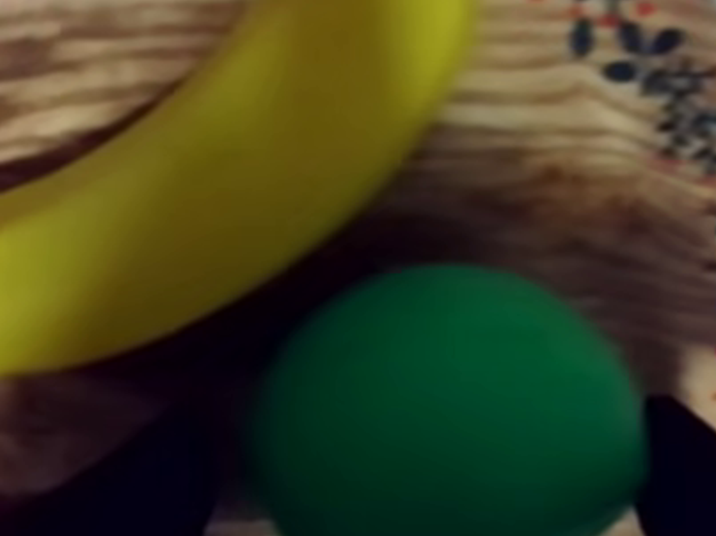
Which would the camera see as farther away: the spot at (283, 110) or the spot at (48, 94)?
the spot at (48, 94)
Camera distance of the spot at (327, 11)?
3.5in
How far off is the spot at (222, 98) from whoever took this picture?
3.6in
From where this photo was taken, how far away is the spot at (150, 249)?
3.8in
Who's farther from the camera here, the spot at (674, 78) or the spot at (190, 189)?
the spot at (674, 78)
